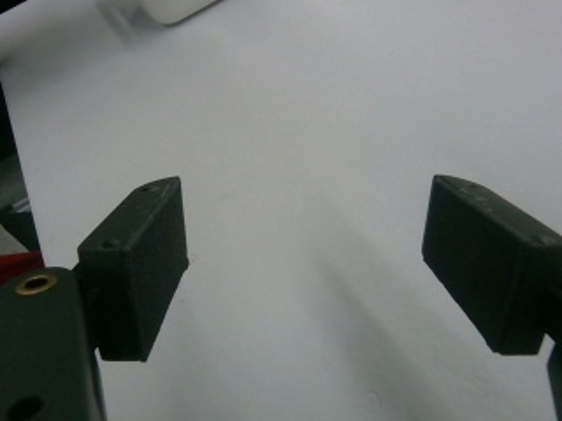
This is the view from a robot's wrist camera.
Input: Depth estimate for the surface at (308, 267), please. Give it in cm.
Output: roughly 17.4 cm
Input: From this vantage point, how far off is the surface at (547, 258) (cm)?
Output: roughly 7.1 cm
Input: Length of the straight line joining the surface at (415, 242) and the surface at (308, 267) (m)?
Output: roughly 0.049 m
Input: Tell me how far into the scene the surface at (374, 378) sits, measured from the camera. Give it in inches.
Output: roughly 5.5 in
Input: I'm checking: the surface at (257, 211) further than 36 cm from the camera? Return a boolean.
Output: false
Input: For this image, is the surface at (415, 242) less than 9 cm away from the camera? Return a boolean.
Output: false
